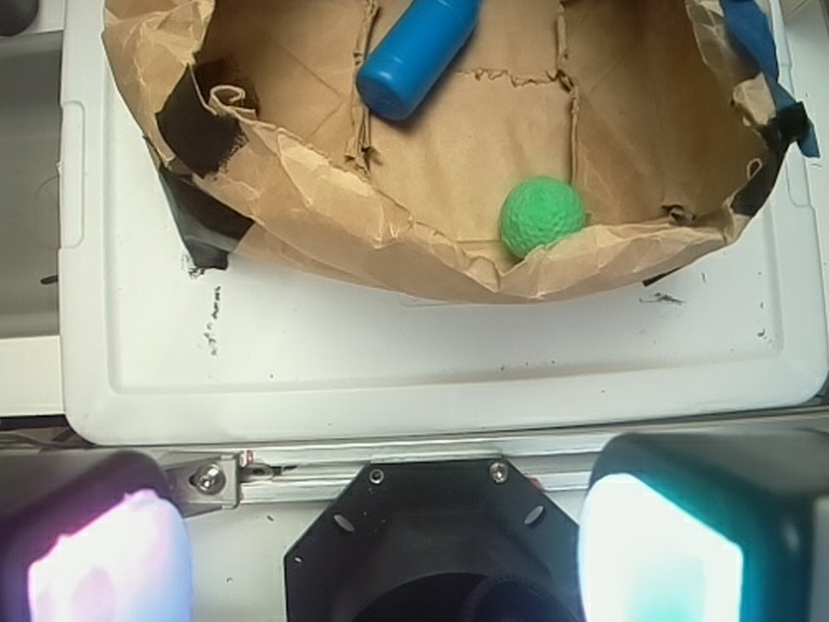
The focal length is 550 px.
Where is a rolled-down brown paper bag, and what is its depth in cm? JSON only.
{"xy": [409, 242], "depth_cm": 16.4}
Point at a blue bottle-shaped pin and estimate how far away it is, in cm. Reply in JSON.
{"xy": [426, 37], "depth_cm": 26.9}
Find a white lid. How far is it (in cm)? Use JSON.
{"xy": [361, 368], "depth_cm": 29.0}
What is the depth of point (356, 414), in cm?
28.8
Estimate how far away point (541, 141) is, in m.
0.292
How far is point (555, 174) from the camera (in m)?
0.290
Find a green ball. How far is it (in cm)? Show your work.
Position in the image: (541, 215)
Opposite edges: (500, 231), (577, 193)
Size in pixels = √((577 - 500)² + (231 - 193)²) = 86 px
Real size ≈ 4.0 cm
Depth = focal length · real size / size in pixels = 550 · 4.0 / 86 = 25.6 cm
